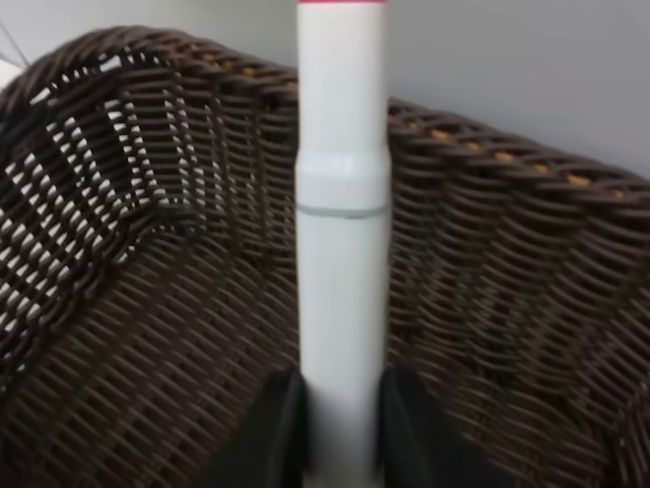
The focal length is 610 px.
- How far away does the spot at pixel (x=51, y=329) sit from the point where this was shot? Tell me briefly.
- About 34.9 cm.
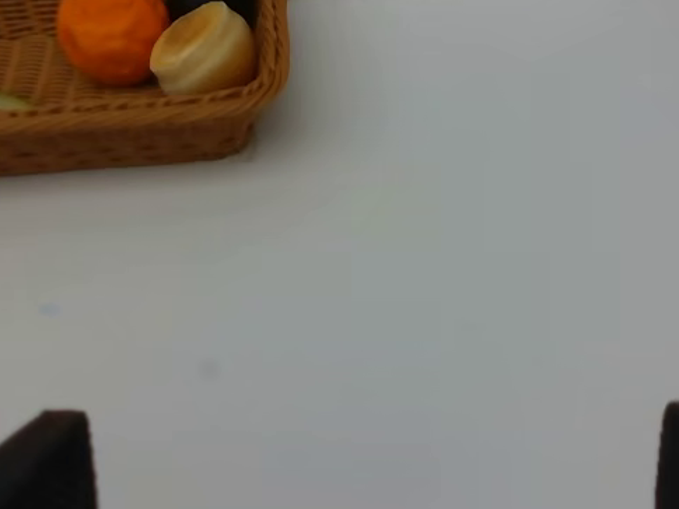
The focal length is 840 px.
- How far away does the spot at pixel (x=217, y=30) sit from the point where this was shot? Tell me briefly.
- About 50.9 cm.
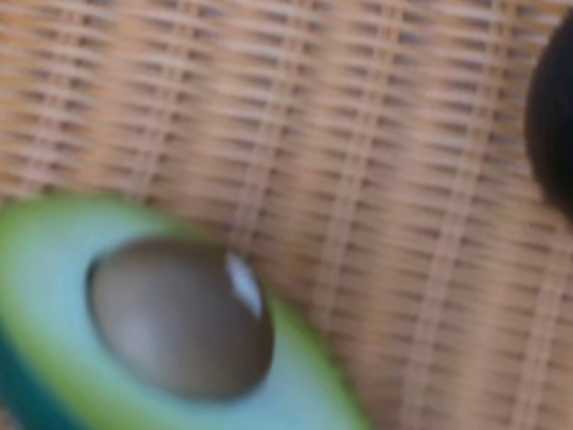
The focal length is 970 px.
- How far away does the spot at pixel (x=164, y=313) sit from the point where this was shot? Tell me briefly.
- About 19.2 cm.
